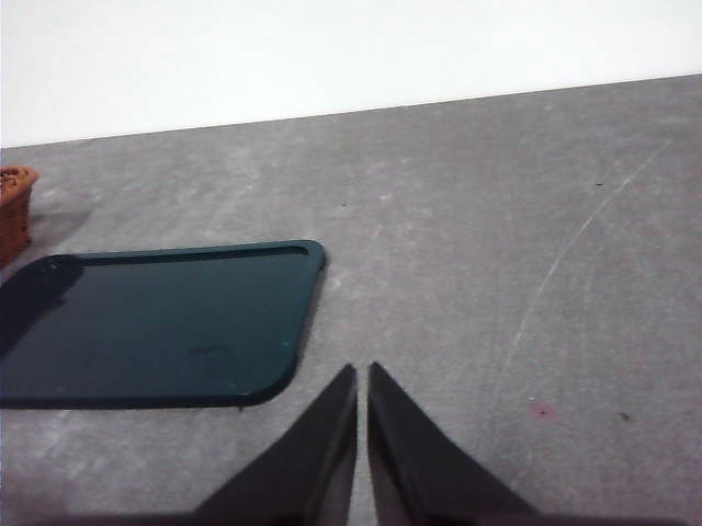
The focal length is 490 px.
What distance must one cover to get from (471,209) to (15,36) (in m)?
0.68

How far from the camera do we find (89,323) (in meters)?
0.36

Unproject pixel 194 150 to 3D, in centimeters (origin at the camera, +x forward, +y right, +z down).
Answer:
(64.7, -21.5, -14.5)

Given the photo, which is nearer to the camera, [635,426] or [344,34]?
[635,426]

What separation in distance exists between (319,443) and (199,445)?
7.86 inches

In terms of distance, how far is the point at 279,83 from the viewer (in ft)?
2.23

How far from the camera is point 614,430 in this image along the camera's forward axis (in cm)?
23.2

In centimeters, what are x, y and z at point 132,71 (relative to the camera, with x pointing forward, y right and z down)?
(69.3, -31.7, -26.5)

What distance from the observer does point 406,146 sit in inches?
22.15

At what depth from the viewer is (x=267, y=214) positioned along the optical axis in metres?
0.47

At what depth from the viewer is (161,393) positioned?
0.931ft

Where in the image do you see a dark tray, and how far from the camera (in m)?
(155, 322), 0.346 m

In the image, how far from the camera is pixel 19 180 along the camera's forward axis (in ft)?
1.48

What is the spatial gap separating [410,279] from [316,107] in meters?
0.42

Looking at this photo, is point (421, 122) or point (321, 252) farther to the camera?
point (421, 122)

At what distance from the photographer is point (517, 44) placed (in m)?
0.62

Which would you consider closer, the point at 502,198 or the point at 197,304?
the point at 197,304

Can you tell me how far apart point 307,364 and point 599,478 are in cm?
16.1
